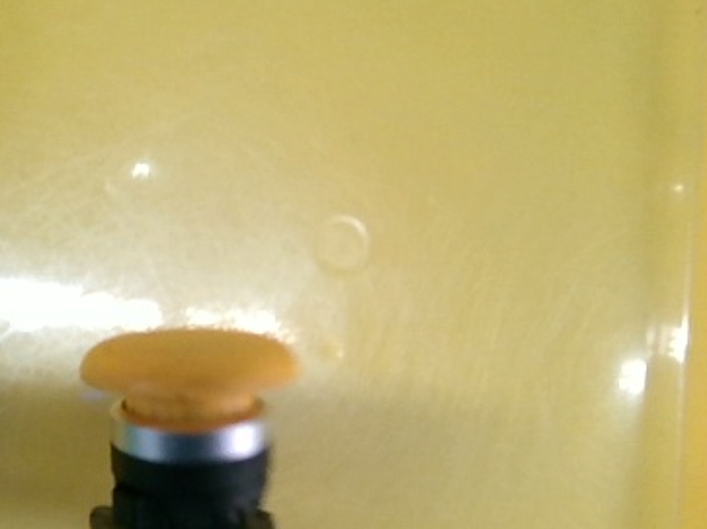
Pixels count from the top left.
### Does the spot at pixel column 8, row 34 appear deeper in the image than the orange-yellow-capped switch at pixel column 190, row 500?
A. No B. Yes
B

